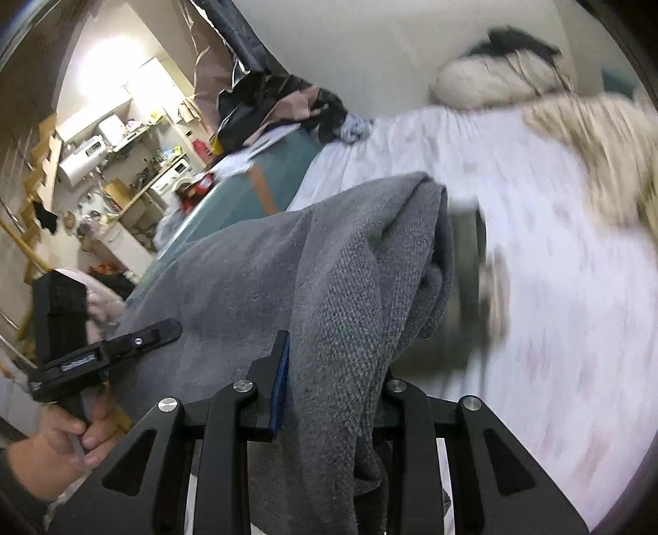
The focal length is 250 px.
the spot at pixel column 521, row 353 z-depth: 0.23m.
real distance the spot at pixel column 457, row 107 to the spot at pixel column 488, row 120: 0.18m.
nearest pick (the spot at pixel column 457, row 107, the spot at pixel column 178, row 107): The spot at pixel column 457, row 107.
the spot at pixel column 488, row 120 distance to camera: 0.60m.
the spot at pixel column 126, row 188 camera distance: 2.06m.
range the spot at pixel column 521, row 353 to the spot at pixel column 151, row 258: 2.61m.
point-to-point distance the spot at pixel column 126, row 188–the spot at pixel column 178, row 107: 1.05m.
